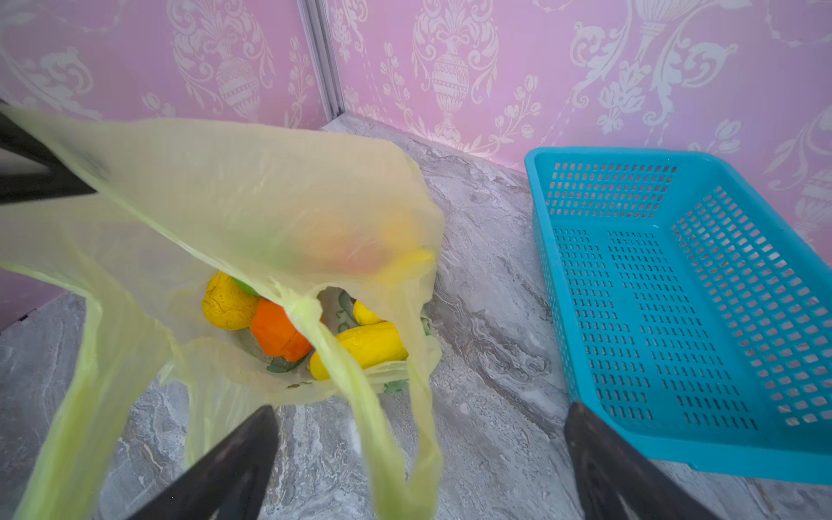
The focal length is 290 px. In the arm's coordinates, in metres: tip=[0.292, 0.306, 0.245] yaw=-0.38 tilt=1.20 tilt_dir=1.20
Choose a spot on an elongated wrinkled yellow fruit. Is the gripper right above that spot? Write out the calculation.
Elongated wrinkled yellow fruit: pixel (371, 343)
Where the gripper would land: (422, 494)
Gap right in the picture ≈ -0.049 m
Gap up in the picture ≈ 0.109 m
Picture right, in the arm's axes = (cos(yaw), sin(yaw)) = (cos(-0.38), sin(-0.38)) = (0.929, -0.371)
Picture up, in the arm's axes = (-sin(yaw), cos(yaw)) = (0.371, 0.929)
Move = gap right × picture right + gap up × picture up = -0.049 × (0.929, -0.371) + 0.109 × (0.371, 0.929) = (-0.005, 0.119) m
Target = tip + move = (0.292, 0.306) + (-0.005, 0.119) = (0.287, 0.425) m
Distance to move = √((-0.005)² + 0.119²) = 0.119 m
Lined up (within 0.02 m)? 0.119 ≥ 0.02, so no
